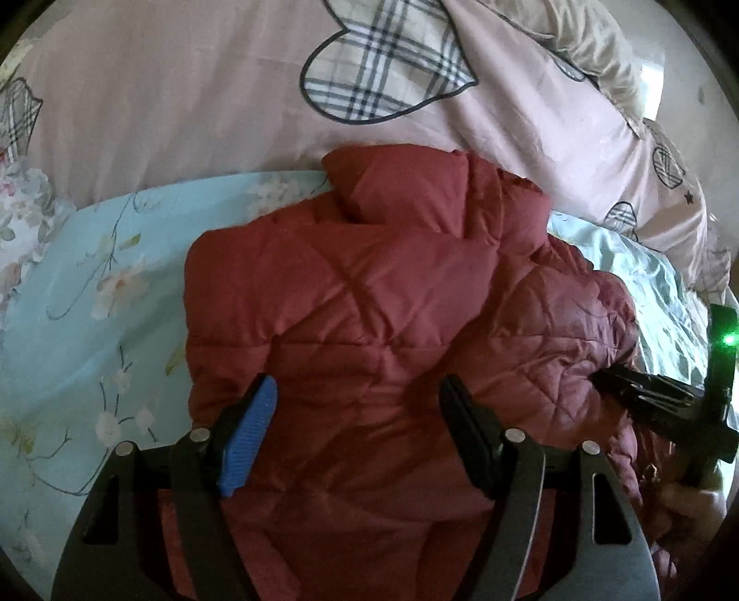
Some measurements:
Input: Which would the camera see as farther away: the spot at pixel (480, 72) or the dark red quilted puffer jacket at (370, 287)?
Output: The spot at pixel (480, 72)
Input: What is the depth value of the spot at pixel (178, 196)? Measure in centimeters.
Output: ~24.8 cm
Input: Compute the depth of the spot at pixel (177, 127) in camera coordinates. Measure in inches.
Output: ~8.4 in
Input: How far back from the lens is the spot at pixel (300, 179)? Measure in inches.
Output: ~10.8 in
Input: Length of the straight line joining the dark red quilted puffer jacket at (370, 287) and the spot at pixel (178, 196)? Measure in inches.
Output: ~10.0 in
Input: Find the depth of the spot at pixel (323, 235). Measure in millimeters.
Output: ~150 mm
